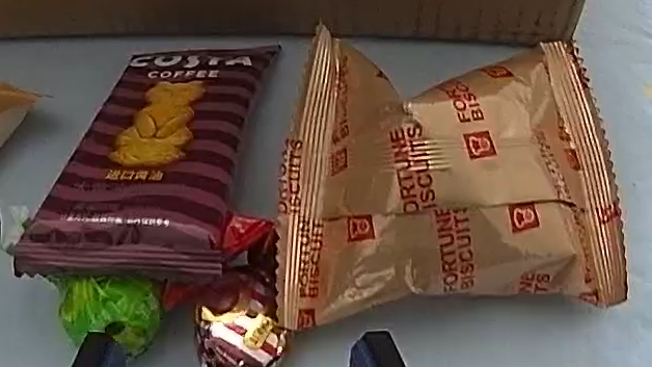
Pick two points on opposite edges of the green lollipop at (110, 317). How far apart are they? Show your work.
Actual size ≈ 2.3 cm
Opposite edges: (58, 316), (162, 318)
Apparent size = √((162 − 58)² + (318 − 316)²) = 104 px
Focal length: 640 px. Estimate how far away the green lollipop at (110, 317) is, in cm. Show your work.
Distance = focal length × actual size ÷ apparent size = 640 × 2.3 ÷ 104 = 14.2 cm
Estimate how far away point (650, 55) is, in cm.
17.5
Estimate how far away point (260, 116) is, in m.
0.18
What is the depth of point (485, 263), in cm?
12.4
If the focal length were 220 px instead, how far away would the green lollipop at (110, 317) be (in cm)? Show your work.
Distance = focal length × actual size ÷ apparent size = 220 × 2.3 ÷ 104 = 4.9 cm
